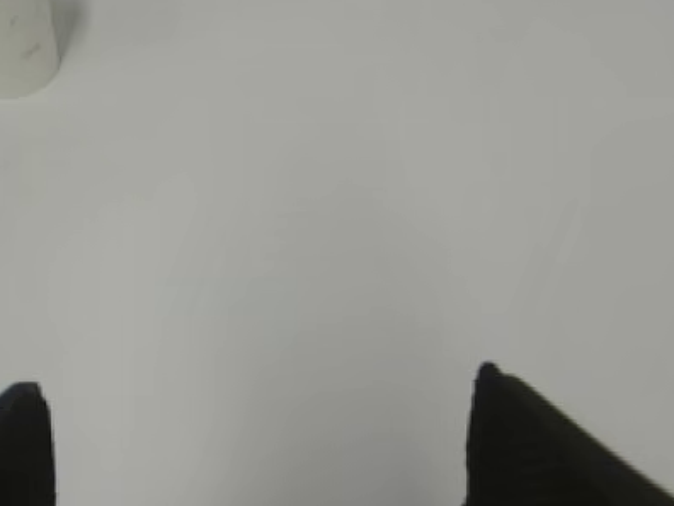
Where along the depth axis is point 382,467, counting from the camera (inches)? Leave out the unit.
13.7
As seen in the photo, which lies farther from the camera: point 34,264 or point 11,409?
point 34,264
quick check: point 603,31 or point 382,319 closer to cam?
point 382,319
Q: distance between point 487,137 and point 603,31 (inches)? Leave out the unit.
4.6
